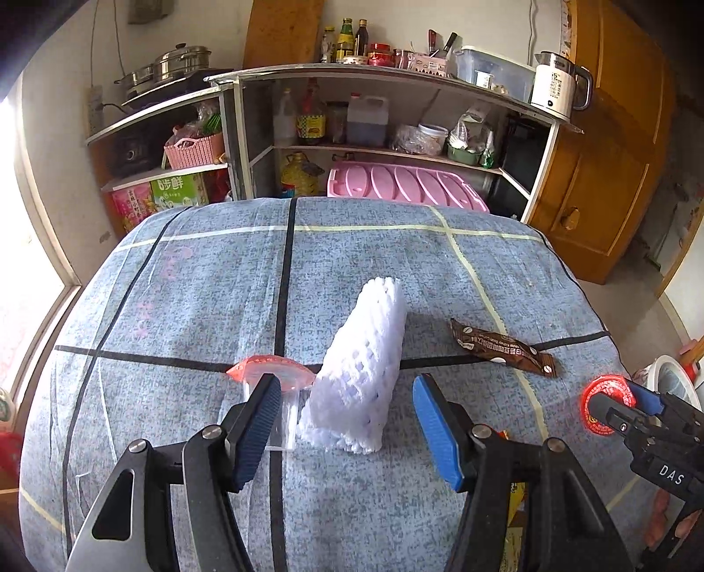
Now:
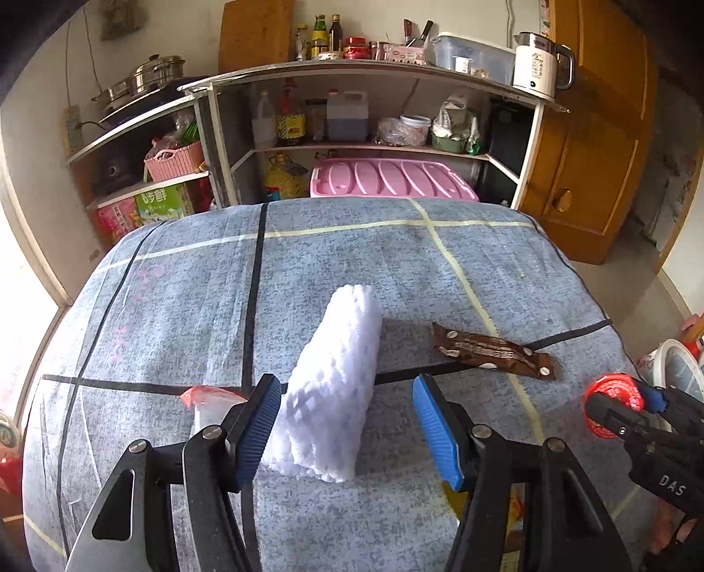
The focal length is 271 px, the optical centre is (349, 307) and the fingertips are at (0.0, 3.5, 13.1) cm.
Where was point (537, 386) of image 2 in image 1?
[541, 382]
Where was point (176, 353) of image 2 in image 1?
[207, 331]
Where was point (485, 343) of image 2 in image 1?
[497, 340]
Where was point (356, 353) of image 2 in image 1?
[386, 336]
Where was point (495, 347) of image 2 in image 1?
[505, 344]
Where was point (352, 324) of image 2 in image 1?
[384, 311]
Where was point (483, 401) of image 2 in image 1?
[493, 391]
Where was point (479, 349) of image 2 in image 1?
[491, 344]
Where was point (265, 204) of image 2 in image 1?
[294, 199]
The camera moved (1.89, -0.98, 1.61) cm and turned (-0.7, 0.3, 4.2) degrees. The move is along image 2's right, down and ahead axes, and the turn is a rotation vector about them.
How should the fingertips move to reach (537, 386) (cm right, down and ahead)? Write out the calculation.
In image 1: (541, 382)
Lens distortion: too large to triangulate
Depth by eye ≈ 14.3 cm
Right of the camera ≈ 12.6 cm
Down from the camera ≈ 5.2 cm
Offset = (right, down, depth) − fingertips = (12.6, 5.2, 14.3) − (0.0, 3.5, 13.1) = (12.6, 1.7, 1.2) cm
Between the fingers? no
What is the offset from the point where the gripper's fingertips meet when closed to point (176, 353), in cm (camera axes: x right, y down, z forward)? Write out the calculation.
In image 1: (207, 331)
Lens distortion: too large to triangulate
Depth by eye ≈ 16.2 cm
Right of the camera ≈ -12.2 cm
Down from the camera ≈ 3.2 cm
Offset = (right, down, depth) − fingertips = (-12.2, 3.2, 16.2) − (0.0, 3.5, 13.1) = (-12.2, -0.3, 3.1) cm
Between the fingers? no
